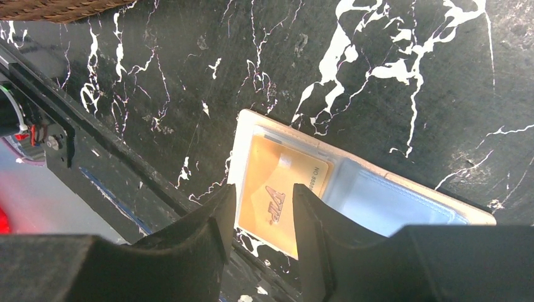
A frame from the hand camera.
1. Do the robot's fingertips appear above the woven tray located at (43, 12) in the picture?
no
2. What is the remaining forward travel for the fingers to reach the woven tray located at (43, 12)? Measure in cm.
11.2
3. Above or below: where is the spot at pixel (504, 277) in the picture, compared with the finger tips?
below
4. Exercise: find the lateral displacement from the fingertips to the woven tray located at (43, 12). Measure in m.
left: 0.143
